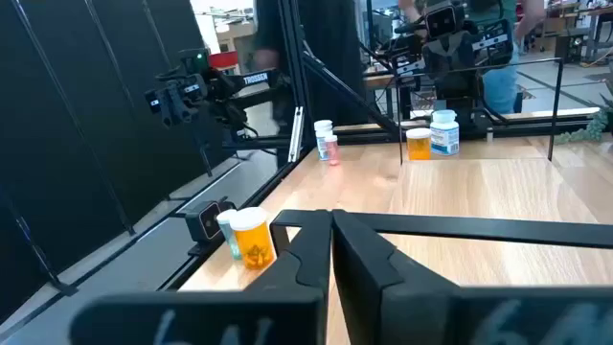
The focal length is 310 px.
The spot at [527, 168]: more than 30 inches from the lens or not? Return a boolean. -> false
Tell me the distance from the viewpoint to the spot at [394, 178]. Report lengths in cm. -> 55.4 centimeters
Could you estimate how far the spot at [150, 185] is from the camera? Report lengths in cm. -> 181.2 centimeters
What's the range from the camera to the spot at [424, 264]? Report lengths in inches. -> 11.0 inches
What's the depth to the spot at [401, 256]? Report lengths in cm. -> 7.1 centimeters
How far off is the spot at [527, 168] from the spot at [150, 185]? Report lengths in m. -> 1.846 meters
